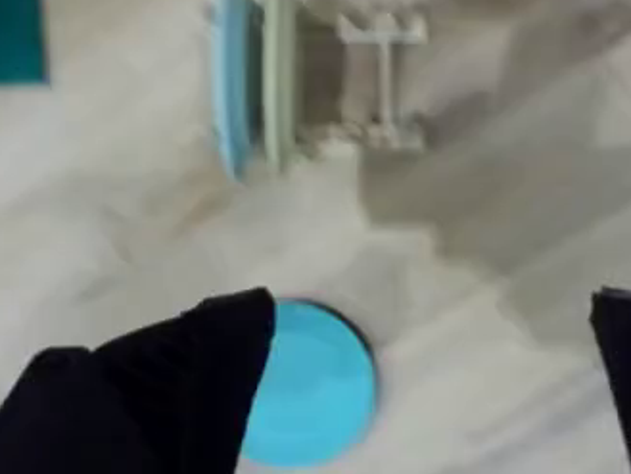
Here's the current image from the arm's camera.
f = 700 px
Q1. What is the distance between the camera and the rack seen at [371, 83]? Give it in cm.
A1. 44.1

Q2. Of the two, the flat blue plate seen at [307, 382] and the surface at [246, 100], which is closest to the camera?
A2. surface at [246, 100]

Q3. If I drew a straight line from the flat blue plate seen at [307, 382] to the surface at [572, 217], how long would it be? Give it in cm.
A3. 20.4

